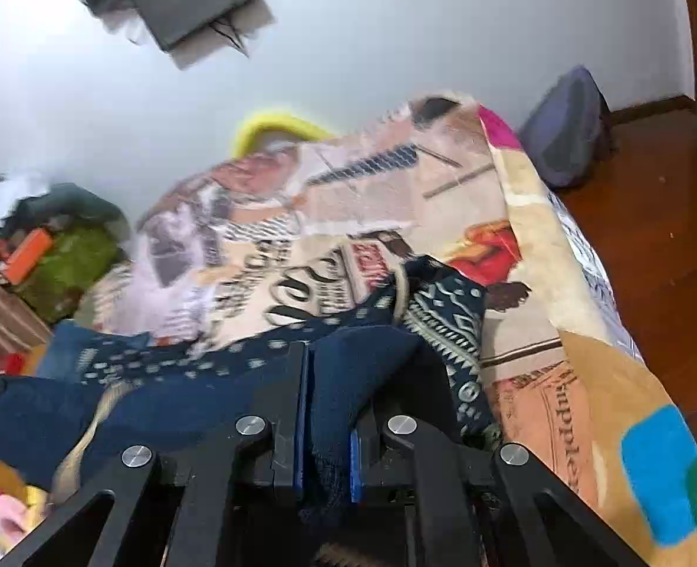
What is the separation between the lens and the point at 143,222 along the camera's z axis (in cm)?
69.8

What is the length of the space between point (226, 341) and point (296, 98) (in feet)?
3.751

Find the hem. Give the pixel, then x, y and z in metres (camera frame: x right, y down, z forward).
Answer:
[335, 393], at (-0.003, 0.029, 0.093)

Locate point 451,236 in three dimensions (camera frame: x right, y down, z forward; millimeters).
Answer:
(149, -67, 508)

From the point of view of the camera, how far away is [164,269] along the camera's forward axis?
60.4cm

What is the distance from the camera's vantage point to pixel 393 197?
580mm

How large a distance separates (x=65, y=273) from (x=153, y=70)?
952 mm

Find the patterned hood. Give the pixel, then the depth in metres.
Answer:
(441, 310), 0.280 metres

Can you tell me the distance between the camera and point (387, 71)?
1.180m

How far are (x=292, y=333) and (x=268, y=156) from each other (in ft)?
1.695

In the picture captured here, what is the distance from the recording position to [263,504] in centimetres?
6.8

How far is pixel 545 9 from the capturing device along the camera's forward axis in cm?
95.2

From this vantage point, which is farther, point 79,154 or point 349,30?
point 79,154

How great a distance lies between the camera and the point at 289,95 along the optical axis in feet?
4.038

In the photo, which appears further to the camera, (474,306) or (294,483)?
(474,306)

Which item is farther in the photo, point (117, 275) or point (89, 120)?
point (89, 120)

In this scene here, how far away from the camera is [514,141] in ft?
1.932

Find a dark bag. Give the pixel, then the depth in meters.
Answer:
[565, 134], 1.021 meters

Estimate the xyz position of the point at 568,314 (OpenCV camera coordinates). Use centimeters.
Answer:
(25.2, 3.8, 36.1)

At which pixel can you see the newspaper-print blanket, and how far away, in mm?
(329, 205), 597 mm

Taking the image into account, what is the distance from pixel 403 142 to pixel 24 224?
157.7 centimetres
